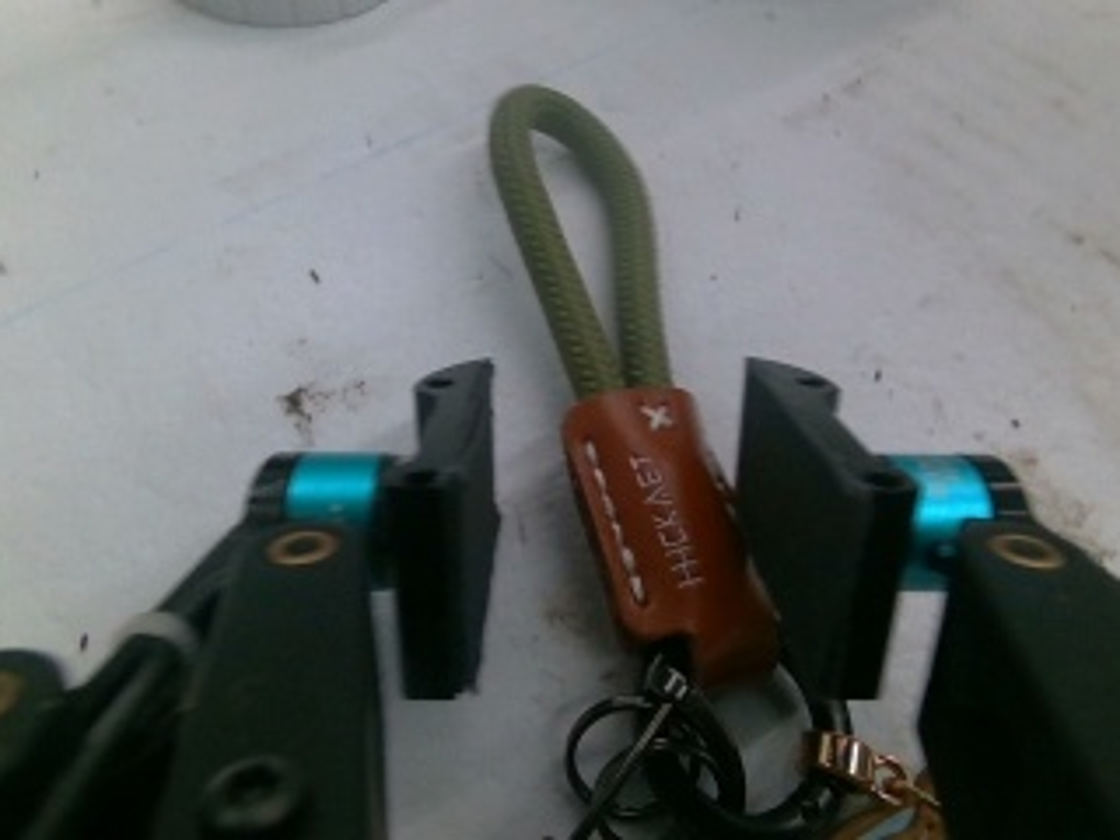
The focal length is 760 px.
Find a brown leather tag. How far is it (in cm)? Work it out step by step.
Pixel: (684, 589)
Endpoints: (610, 394), (720, 682)
Span in pixels = sqrt((720 - 610)^2 + (682 - 394)^2) = 308 px
Physical span ≈ 3.7 cm
Depth = focal length * physical span / span in pixels = 760 * 3.7 / 308 = 9.1 cm
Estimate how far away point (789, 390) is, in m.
0.091
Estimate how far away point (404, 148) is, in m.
0.146
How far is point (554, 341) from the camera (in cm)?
12.4
